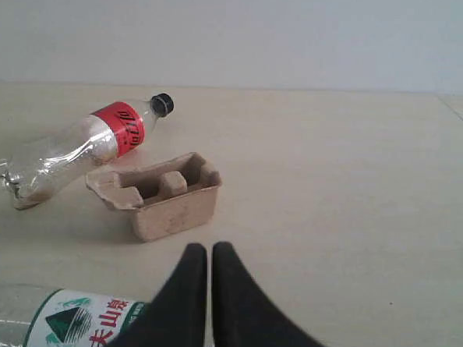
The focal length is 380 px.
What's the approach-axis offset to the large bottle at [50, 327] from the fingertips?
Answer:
8.3 cm
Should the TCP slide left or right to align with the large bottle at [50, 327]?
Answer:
Left
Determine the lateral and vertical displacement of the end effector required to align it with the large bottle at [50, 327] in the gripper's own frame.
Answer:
Left by 9.5 cm, down by 9.8 cm
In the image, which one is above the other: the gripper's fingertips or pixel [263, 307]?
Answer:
The gripper's fingertips
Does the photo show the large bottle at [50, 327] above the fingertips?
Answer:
No
